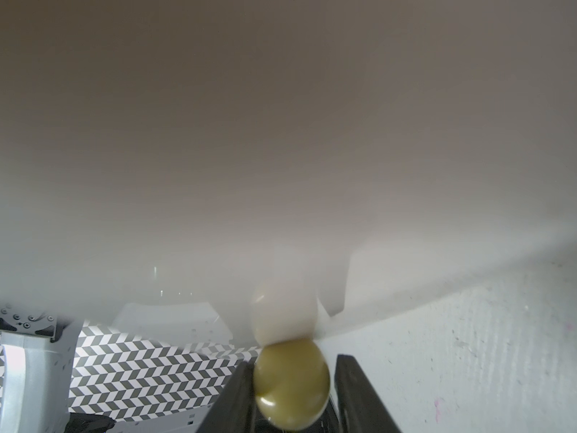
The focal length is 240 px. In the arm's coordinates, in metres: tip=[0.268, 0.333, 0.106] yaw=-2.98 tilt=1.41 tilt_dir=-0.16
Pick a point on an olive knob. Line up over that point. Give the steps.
Olive knob: at (290, 383)
Where the gripper would land: (498, 336)
Gap right in the image ≈ 0.020 m (measured in the arm's xy plane; from this camera angle, the point appears left of the landing spot)
Gap up in the image ≈ 0.008 m (measured in the arm's xy plane; from this camera angle, the point appears below the landing spot)
Image right, in the arm's axes = (cos(yaw), sin(yaw)) = (cos(-2.98), sin(-2.98)) = (-0.987, -0.161)
Image up, in the arm's axes = (-sin(yaw), cos(yaw)) = (0.161, -0.987)
Move = gap right · image right + gap up · image up = 0.020 · (-0.987, -0.161) + 0.008 · (0.161, -0.987) = (-0.018, -0.011) m
New position = tip + move = (0.268, 0.333) + (-0.018, -0.011) = (0.250, 0.322) m
Length of the move = √((-0.018)² + (-0.011)²) = 0.021 m
Lined up to begin with (within 0.02 m)? 0.021 ≥ 0.02, so no
